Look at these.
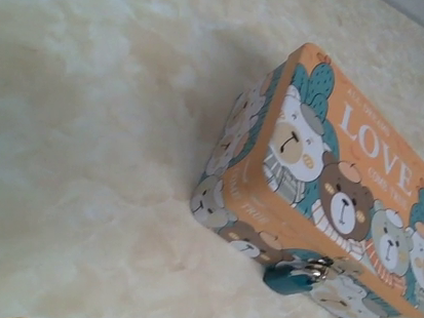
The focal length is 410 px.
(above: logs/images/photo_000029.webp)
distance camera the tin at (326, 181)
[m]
0.232 m
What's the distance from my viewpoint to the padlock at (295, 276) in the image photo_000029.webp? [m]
0.258 m
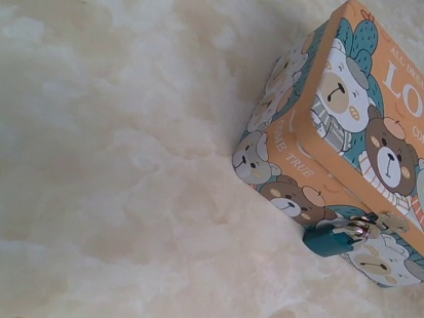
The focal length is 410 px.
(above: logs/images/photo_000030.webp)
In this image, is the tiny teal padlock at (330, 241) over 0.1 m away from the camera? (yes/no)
yes
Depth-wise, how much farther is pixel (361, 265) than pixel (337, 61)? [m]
0.051 m
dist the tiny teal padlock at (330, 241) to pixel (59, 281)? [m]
0.165 m
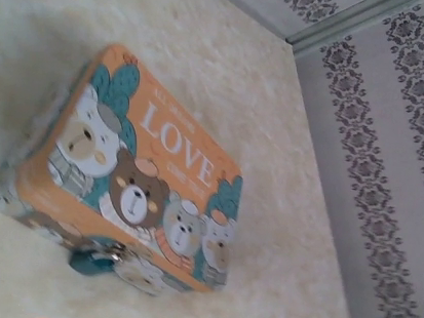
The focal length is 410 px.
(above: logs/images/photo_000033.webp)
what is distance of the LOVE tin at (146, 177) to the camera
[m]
0.288 m
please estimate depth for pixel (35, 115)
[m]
0.317 m
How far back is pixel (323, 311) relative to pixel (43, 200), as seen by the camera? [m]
0.375 m
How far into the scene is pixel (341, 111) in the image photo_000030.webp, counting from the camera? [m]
0.219 m
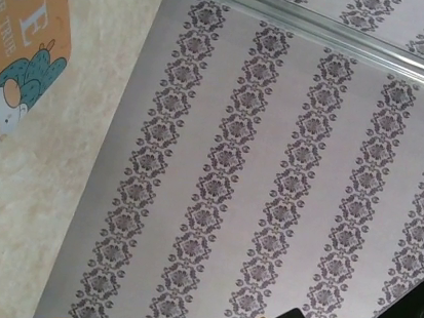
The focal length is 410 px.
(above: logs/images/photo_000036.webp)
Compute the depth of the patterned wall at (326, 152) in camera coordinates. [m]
0.772 m
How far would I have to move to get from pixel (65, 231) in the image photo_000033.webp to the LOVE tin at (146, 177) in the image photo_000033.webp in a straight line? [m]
0.066 m
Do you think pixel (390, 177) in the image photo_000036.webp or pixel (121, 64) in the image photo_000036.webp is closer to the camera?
pixel (121, 64) in the image photo_000036.webp
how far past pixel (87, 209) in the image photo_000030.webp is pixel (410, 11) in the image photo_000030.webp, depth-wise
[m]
0.306 m
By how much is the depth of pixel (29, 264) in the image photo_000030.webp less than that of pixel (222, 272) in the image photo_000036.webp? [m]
0.561 m
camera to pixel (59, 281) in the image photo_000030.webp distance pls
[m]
0.183 m
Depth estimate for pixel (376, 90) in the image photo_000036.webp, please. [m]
0.787 m
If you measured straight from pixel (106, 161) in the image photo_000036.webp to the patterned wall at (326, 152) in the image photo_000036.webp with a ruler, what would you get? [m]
0.413 m
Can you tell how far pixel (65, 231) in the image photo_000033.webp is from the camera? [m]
0.278 m
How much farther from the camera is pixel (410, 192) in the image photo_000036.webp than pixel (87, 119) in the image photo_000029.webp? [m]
0.524 m
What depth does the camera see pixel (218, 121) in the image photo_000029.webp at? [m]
0.303 m
